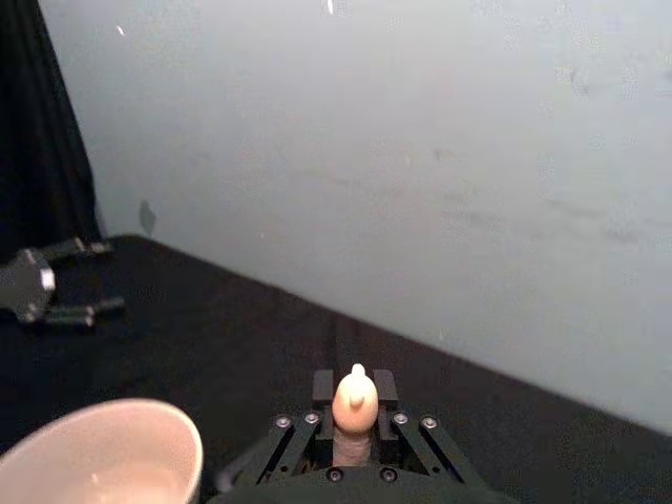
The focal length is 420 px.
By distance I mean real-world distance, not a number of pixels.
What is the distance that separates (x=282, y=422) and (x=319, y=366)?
0.324m

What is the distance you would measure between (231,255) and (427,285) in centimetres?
35.0

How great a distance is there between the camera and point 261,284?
629 mm

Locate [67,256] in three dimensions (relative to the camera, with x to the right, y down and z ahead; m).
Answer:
(-0.254, 0.004, 0.392)

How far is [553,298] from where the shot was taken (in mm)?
380

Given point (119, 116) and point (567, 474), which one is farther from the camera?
point (119, 116)

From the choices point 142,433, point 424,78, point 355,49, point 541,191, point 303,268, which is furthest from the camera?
point 303,268

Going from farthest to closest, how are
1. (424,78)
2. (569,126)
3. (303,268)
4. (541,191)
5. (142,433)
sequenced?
(303,268) > (424,78) > (541,191) > (569,126) > (142,433)

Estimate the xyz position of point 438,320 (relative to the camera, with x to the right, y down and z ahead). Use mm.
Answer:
(119, 78, 469)

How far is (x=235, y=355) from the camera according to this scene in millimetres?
475

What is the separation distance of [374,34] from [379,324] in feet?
1.090

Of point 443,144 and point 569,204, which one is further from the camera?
point 443,144

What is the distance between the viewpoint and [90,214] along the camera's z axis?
3.102ft

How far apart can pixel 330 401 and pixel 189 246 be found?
2.188ft

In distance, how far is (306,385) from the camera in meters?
0.427

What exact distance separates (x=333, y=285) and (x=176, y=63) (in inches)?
15.72

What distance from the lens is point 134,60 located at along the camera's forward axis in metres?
0.666

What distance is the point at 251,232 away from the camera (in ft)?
2.063

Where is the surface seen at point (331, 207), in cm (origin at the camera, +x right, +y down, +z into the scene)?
(-0.3, -5.6, 51.4)

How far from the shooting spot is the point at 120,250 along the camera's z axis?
78.4 cm

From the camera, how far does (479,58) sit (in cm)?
35.3

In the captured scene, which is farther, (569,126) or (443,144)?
(443,144)

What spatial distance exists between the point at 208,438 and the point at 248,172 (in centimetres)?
35.4
